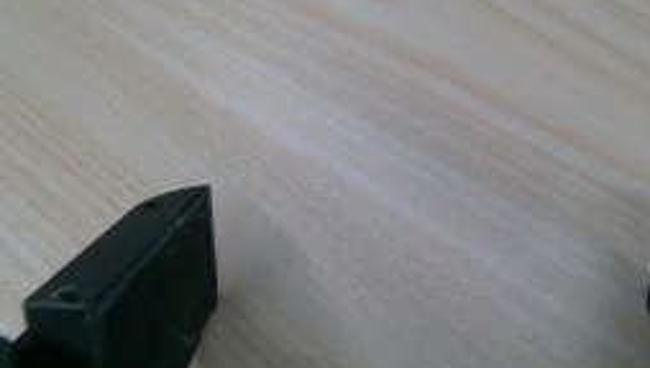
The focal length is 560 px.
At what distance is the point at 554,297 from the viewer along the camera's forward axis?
9.8cm

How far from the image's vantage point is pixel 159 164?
0.391 feet

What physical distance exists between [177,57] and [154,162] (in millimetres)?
28

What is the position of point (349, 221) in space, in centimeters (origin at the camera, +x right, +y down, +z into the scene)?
(0.5, 0.7, 10.9)

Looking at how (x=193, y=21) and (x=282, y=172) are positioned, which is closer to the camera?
(x=282, y=172)

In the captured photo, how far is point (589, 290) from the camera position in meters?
0.098

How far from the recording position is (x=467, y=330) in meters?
0.097

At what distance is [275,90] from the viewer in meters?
0.126

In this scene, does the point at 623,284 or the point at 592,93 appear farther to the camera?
the point at 592,93

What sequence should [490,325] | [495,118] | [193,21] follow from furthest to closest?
[193,21]
[495,118]
[490,325]

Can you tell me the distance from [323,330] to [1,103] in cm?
9.0

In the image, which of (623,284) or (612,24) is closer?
(623,284)

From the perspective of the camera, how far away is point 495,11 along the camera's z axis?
132mm

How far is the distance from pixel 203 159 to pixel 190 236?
4.2cm

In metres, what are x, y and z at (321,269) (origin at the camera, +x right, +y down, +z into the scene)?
(0.000, 0.016, 0.105)

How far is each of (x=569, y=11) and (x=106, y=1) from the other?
11.5 cm

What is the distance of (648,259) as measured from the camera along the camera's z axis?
10.0cm

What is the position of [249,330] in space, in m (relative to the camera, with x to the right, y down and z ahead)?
(-0.013, 0.026, 0.101)

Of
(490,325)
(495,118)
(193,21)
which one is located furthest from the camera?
(193,21)

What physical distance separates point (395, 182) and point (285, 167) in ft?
0.075

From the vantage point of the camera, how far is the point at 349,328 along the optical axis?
99 millimetres

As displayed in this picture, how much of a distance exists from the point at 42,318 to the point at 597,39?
124mm

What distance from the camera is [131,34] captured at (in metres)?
0.137
